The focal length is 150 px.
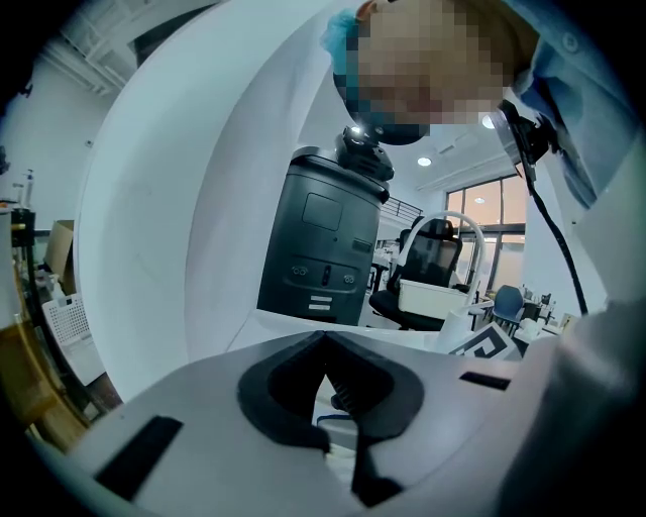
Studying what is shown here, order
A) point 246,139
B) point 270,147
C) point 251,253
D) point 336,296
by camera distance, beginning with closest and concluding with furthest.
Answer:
point 246,139 → point 270,147 → point 251,253 → point 336,296

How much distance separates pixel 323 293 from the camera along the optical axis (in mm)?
622

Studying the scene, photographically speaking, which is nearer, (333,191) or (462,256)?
(333,191)

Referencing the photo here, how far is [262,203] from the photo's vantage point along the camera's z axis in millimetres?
206

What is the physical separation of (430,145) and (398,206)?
8.397ft

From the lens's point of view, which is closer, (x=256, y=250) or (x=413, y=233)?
(x=256, y=250)

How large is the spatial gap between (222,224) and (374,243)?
68.2 cm

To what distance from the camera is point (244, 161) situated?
0.114 meters

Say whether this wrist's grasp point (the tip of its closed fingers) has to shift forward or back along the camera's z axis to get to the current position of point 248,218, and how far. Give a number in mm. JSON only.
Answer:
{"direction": "forward", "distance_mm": 60}

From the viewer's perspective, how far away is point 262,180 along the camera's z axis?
0.582 ft

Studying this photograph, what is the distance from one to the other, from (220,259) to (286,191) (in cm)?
50.7

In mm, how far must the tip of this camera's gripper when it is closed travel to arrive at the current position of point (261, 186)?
187

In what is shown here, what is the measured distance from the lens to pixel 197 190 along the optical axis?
0.232 feet

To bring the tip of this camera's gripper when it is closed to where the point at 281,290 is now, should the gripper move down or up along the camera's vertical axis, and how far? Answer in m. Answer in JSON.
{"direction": "down", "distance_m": 0.070}

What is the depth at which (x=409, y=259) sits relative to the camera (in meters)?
1.143

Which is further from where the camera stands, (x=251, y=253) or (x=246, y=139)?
(x=251, y=253)

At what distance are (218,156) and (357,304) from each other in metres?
0.743

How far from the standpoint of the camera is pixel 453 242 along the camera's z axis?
0.973 metres

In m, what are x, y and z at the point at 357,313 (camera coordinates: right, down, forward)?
(0.172, 0.279, 0.734)

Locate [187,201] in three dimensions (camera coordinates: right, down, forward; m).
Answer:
(-0.081, -0.034, 0.069)

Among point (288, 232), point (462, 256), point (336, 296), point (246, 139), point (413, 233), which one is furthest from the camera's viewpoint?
point (462, 256)

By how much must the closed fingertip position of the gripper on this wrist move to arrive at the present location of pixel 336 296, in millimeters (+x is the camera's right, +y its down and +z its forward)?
(48, 113, 541)

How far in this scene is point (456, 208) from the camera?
4656 mm

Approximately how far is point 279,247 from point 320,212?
210mm

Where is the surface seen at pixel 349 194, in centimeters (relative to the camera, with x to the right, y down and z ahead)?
(10.9, -27.1, 60.9)

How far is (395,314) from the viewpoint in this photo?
72.5cm

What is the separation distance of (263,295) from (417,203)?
6.955 metres
